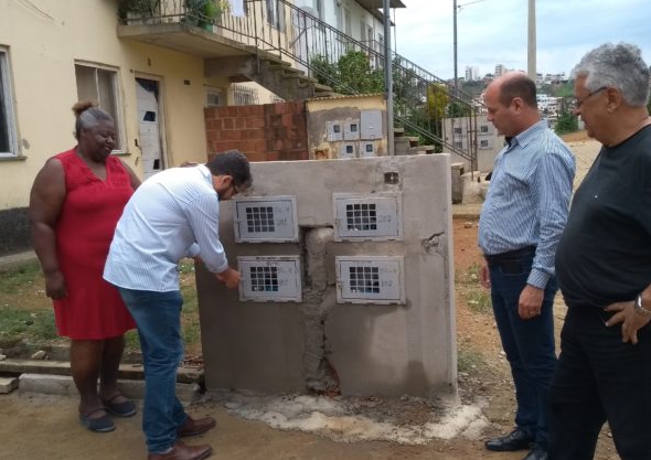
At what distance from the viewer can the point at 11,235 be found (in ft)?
25.4

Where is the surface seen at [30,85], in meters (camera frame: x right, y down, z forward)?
(-3.82, -1.87, 8.20)

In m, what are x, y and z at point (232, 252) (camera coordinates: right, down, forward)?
(-0.53, 0.13, 3.60)

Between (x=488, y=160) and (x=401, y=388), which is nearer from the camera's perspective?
(x=401, y=388)

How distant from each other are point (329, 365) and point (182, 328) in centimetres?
168

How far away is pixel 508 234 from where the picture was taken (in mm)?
2747

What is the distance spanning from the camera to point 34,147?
8.25 m

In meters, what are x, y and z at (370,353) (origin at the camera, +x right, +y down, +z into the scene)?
(0.24, 0.68, 3.47)

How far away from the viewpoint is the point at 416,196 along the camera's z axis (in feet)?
10.7

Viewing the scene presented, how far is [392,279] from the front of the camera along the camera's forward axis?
10.9 ft

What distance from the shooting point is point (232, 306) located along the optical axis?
3.66 metres

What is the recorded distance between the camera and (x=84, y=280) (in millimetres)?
3350

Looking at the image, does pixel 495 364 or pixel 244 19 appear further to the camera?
pixel 244 19

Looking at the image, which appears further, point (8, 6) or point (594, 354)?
point (8, 6)

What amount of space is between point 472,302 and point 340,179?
2510 mm

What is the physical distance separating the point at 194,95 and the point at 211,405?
9.75m

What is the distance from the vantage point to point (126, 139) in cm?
1029

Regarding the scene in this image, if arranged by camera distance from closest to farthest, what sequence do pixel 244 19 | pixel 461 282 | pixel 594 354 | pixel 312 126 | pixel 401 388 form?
pixel 594 354 < pixel 401 388 < pixel 461 282 < pixel 312 126 < pixel 244 19

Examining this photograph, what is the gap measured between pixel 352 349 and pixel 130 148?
7.95 m

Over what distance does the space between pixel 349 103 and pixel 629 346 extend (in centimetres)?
881

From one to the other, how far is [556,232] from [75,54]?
328 inches

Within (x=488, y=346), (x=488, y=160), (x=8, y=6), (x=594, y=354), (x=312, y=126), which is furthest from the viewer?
(x=488, y=160)

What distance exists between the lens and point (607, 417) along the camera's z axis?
7.43 feet
